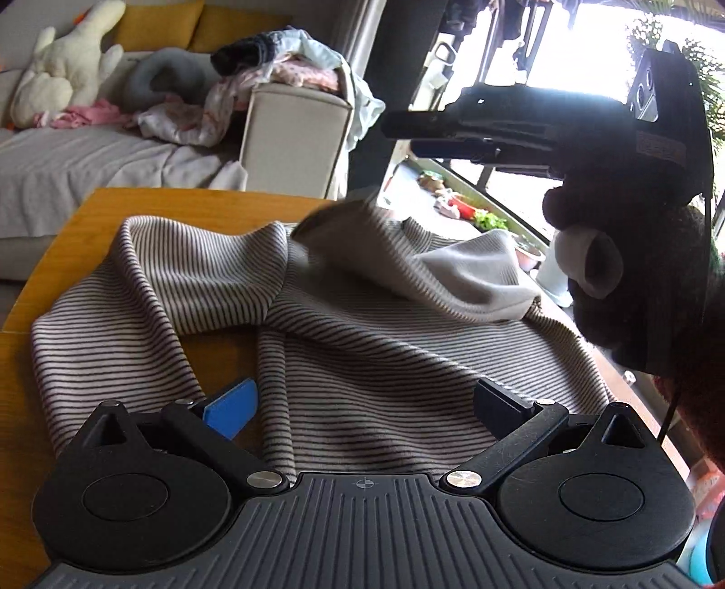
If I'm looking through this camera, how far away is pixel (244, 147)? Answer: 71.2 cm
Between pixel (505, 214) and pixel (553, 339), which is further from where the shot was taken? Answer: Pixel (505, 214)
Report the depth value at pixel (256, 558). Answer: 3.9 cm
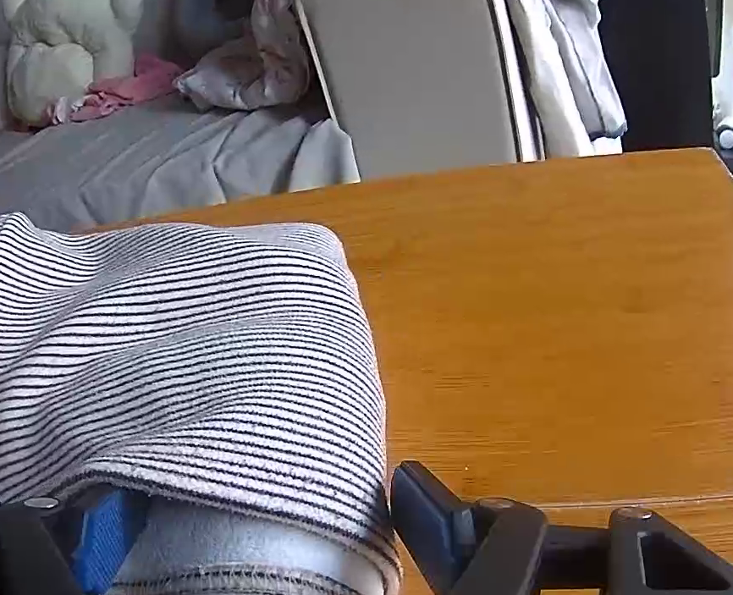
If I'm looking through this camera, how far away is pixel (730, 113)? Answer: 140.4 cm
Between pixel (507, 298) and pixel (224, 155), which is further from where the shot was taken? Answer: Pixel (224, 155)
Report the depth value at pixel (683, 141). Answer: 119.6 cm
